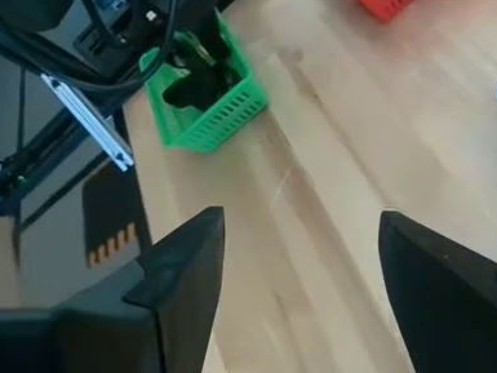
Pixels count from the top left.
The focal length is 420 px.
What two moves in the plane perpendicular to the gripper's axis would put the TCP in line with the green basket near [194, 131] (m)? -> 0.080 m to the left, 0.066 m down
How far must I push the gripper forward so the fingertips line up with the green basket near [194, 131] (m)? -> about 0.294 m
